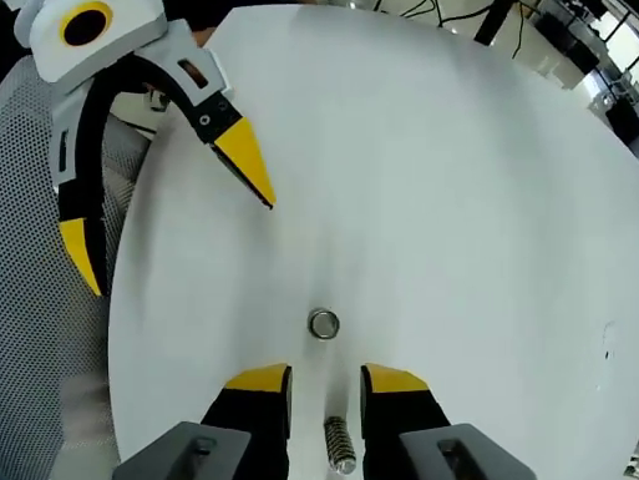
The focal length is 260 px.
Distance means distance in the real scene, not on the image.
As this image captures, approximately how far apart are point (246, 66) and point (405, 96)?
0.175m

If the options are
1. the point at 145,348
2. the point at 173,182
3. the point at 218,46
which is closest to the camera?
the point at 145,348

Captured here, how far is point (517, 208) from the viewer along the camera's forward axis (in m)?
0.210

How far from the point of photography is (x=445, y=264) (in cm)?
19.1

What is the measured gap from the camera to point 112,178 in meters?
0.189

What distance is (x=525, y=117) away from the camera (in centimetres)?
25.2

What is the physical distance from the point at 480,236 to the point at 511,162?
112mm

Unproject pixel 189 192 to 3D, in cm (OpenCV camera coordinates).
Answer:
(-10.6, -4.0, 19.7)

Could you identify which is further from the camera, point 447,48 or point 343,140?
point 447,48

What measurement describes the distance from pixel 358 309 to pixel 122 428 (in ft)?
0.776

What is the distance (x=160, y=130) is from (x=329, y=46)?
21.3 centimetres

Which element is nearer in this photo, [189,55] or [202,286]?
[189,55]

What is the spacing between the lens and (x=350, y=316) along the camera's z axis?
17.7 cm

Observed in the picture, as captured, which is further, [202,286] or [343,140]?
[343,140]

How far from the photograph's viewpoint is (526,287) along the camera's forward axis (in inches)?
7.45

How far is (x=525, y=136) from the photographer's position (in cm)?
24.1

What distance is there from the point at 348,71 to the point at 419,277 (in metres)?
0.220

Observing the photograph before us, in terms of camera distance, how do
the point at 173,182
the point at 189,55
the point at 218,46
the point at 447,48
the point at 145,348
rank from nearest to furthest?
1. the point at 189,55
2. the point at 145,348
3. the point at 173,182
4. the point at 218,46
5. the point at 447,48

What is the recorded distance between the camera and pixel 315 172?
0.205 m

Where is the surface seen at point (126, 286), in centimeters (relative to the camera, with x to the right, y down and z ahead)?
(-16.0, 3.6, 17.4)

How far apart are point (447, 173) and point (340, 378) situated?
7.54 inches

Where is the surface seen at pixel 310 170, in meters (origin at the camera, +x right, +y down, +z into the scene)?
(-0.007, -0.056, 0.206)

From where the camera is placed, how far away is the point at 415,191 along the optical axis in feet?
0.675
